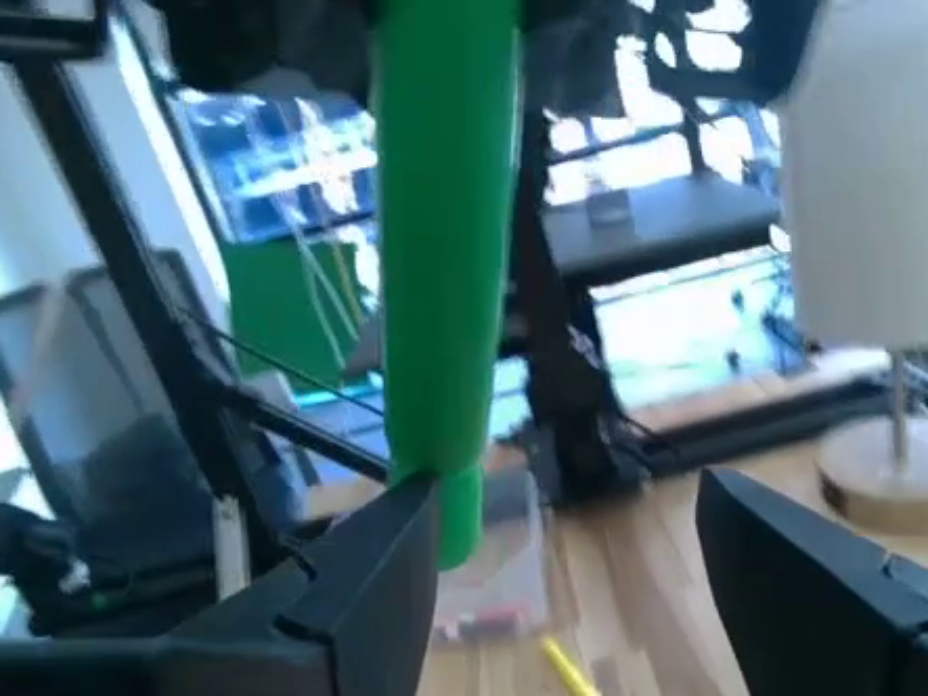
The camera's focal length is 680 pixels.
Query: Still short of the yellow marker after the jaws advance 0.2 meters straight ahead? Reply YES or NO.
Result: YES
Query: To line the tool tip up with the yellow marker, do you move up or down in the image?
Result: down
